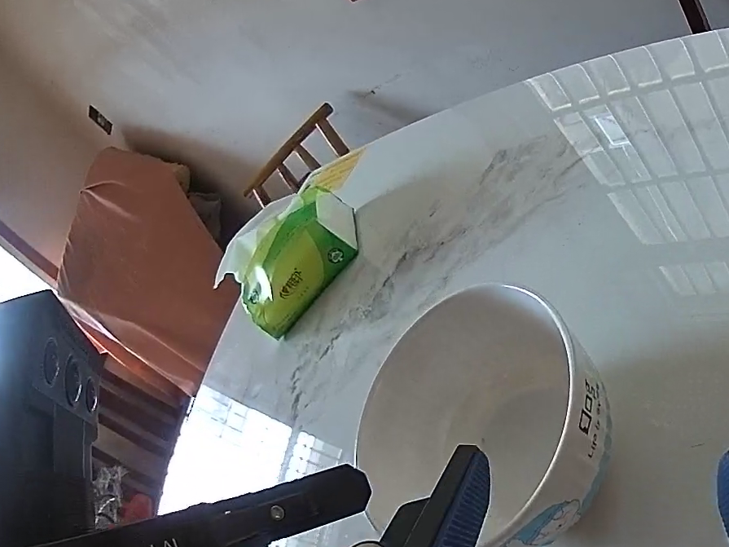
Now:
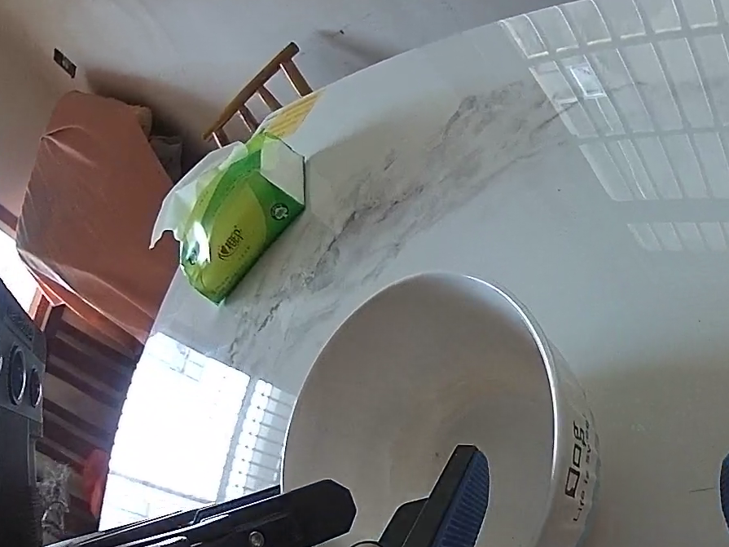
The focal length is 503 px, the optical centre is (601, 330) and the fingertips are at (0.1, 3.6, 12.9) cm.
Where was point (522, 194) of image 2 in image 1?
[550, 230]
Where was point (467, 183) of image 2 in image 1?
[503, 224]
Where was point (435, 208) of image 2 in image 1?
[477, 245]
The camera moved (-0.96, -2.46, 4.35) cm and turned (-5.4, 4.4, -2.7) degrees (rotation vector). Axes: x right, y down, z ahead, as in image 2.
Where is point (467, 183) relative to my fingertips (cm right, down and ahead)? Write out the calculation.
Match in image 1: (503, 224)
Lens distortion: too large to triangulate
Depth ≈ 26.6 cm
Right of the camera ≈ -7.5 cm
Down from the camera ≈ -8.2 cm
From the fingertips = (right, down, depth) - fingertips = (-7.5, -8.2, 26.6) - (0.1, 3.6, 12.9) = (-7.6, -11.8, 13.7) cm
If I closed now, would that point be between the fingertips? no
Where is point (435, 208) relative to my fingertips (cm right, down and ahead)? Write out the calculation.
Match in image 1: (477, 245)
Lens distortion: too large to triangulate
Depth ≈ 26.9 cm
Right of the camera ≈ -9.5 cm
Down from the camera ≈ -6.9 cm
From the fingertips = (right, down, depth) - fingertips = (-9.5, -6.9, 26.9) - (0.1, 3.6, 12.9) = (-9.6, -10.5, 14.0) cm
If I closed now, would that point be between the fingertips? no
